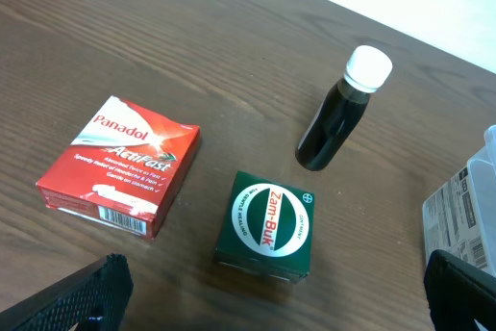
The white cap at pixel x=369, y=64 — depth? -> roughly 0.218m
The small green Zam-Buk box at pixel x=266, y=230: how wide? -> roughly 0.061m
How far should the jaws open to grab the red Panadol ActiFast box at pixel x=111, y=182? -> roughly 0.074m
Camera distance of the red Panadol ActiFast box at pixel x=111, y=182? -> roughly 0.194m
Confirm or deny: the white cap at pixel x=369, y=64 is wider than 0.06m. -> no
Judging from the image, how far is the white cap at pixel x=369, y=64 from the small green Zam-Buk box at pixel x=266, y=230? -> roughly 0.135m
